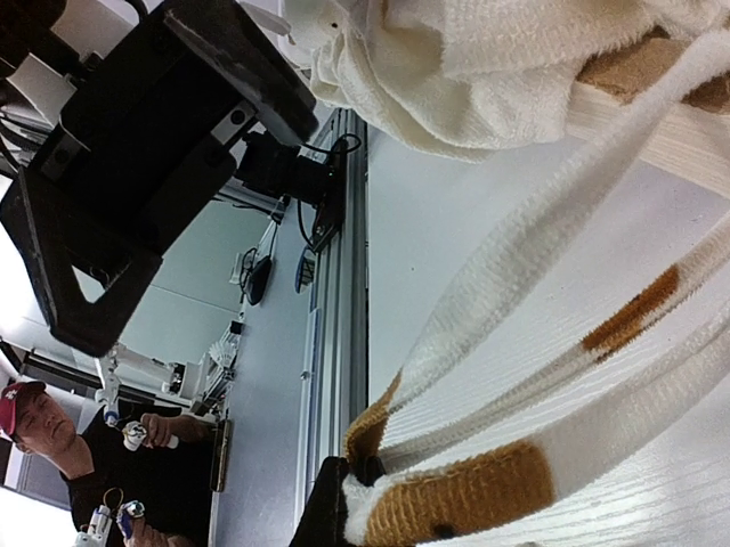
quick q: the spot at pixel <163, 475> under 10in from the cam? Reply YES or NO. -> NO
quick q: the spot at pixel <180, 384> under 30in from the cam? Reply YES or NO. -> NO
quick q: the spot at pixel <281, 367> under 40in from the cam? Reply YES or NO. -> YES
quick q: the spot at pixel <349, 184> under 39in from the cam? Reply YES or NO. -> YES
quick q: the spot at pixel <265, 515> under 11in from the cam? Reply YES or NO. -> NO
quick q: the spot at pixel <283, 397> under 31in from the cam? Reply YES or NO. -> YES
